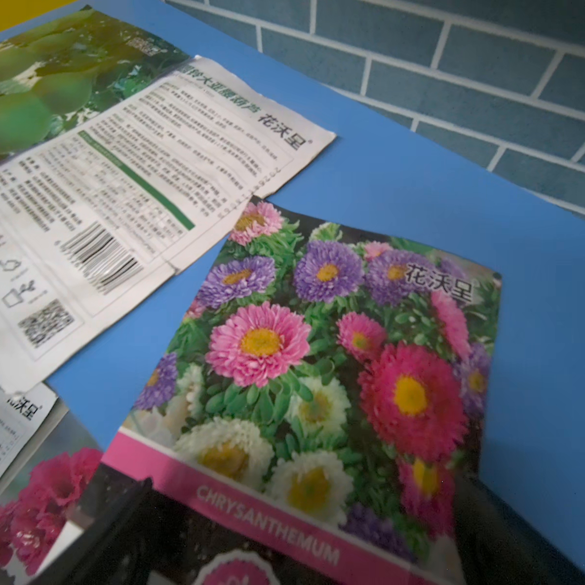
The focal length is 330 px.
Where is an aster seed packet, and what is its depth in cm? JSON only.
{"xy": [302, 427], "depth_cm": 10.6}
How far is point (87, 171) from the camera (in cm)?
16.3
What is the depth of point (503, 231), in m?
0.16
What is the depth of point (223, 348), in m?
0.12
